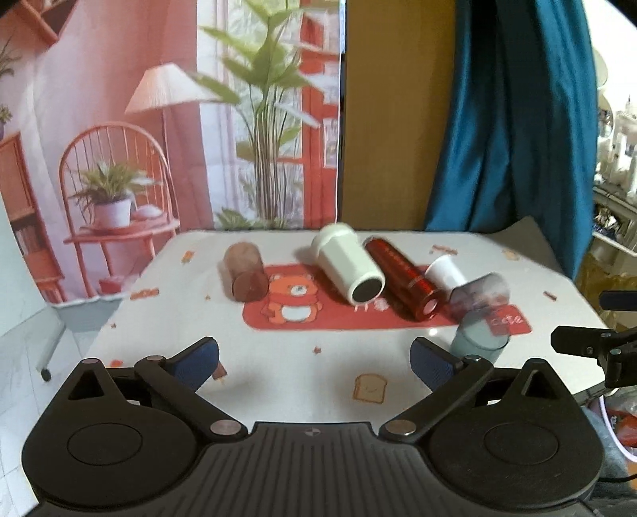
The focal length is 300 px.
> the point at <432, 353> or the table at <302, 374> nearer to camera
The point at <432, 353>
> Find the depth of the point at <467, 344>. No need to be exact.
30 centimeters
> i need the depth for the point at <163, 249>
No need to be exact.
64 centimeters
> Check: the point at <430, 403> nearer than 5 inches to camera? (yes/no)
Yes
